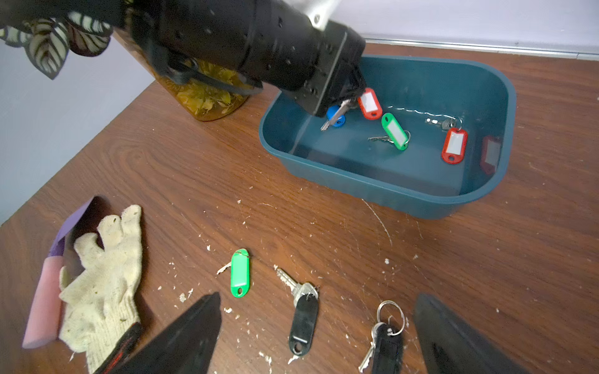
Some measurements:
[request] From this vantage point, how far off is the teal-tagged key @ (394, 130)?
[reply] 26.3 cm.
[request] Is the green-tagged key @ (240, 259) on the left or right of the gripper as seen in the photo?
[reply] Left.
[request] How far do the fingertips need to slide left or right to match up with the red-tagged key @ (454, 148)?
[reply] Right by 17.0 cm.
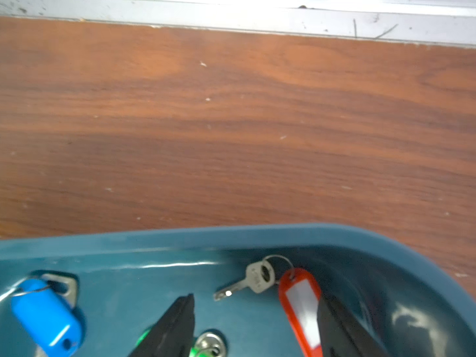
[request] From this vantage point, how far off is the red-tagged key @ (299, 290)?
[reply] 11.5 cm.
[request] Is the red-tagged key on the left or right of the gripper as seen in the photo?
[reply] Right.
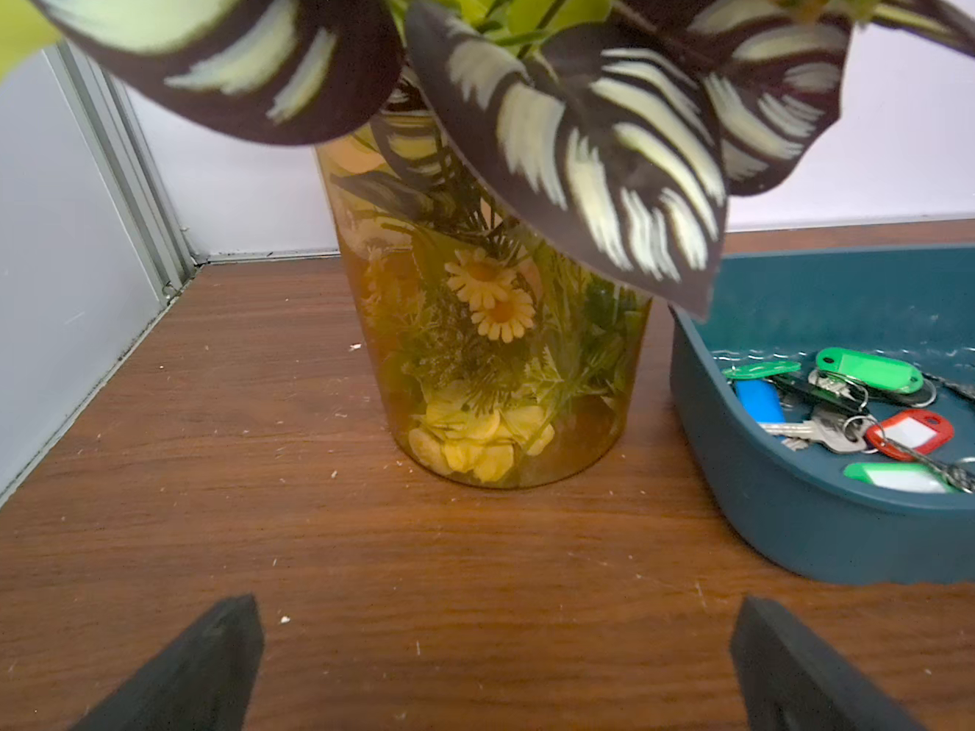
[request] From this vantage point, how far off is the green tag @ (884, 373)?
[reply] 28.2 cm.
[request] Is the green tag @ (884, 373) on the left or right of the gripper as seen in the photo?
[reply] Right.
